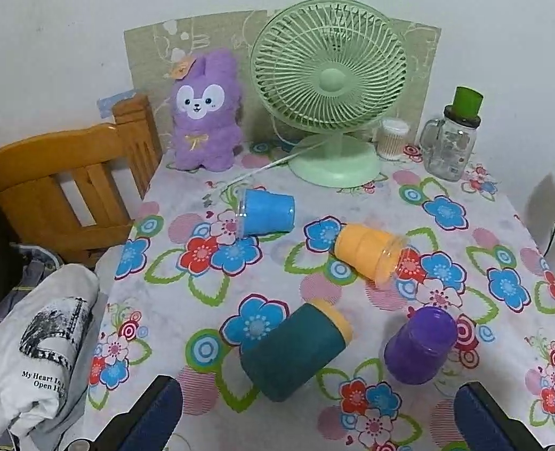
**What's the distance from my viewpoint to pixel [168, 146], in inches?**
27.2 in

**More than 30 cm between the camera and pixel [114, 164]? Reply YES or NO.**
YES

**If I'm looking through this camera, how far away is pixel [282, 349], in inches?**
11.8 in

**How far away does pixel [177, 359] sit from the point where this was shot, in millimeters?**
349 mm

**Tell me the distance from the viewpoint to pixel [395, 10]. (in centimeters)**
48.9 cm

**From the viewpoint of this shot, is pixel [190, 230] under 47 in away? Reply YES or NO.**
YES

